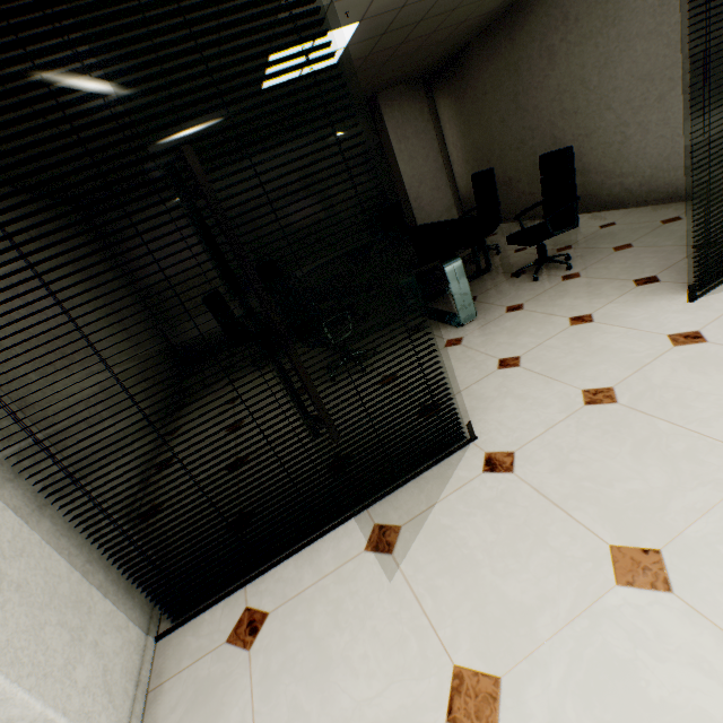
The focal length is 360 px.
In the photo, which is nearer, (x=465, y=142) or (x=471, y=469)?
(x=471, y=469)

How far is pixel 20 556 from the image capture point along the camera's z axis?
1404 millimetres

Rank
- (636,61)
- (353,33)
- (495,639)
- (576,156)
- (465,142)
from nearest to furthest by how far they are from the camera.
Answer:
(495,639) → (353,33) → (636,61) → (576,156) → (465,142)

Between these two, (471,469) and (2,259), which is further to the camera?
(2,259)

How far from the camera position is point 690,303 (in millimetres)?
2588

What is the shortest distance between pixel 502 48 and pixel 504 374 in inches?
228

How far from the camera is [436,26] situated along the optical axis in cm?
463

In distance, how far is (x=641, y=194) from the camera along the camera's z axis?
4.82 m

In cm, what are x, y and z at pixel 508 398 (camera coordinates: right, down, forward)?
(100, 25, 244)

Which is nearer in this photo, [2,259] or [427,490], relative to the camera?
[427,490]

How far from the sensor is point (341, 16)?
11.0 feet

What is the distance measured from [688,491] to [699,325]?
4.68 feet

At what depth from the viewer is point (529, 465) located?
6.23ft

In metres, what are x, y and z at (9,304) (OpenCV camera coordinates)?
(-2.76, -0.45, 2.83)

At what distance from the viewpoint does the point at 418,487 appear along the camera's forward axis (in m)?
2.06

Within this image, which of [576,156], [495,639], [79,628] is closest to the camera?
[495,639]

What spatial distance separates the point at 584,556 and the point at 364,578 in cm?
94

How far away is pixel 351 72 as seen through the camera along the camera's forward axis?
16.3ft

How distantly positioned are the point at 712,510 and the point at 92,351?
4.77m

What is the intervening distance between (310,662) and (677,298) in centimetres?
331

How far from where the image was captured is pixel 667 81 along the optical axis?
4.04 m

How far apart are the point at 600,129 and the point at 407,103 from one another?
3.53 meters

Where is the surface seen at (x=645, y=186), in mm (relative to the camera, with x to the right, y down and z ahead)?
(3718, -2284, 4730)
